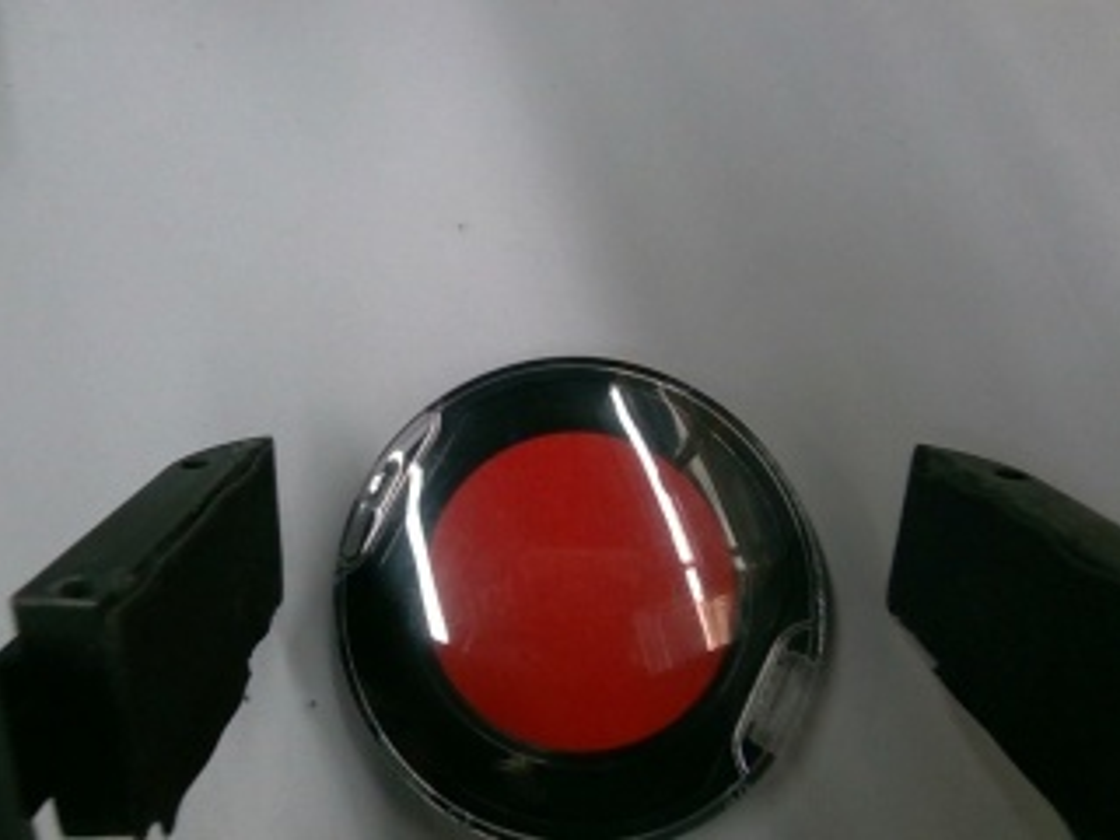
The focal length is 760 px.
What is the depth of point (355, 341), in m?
0.12
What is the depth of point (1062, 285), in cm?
11.5
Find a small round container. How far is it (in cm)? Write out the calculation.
Position in the image: (579, 582)
Opposite edges: (337, 598), (824, 598)
Apparent size = 824 − 337 = 487 px
Actual size ≈ 6.3 cm
Depth = focal length × actual size ÷ apparent size = 760 × 6.3 ÷ 487 = 9.8 cm
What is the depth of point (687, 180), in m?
0.12
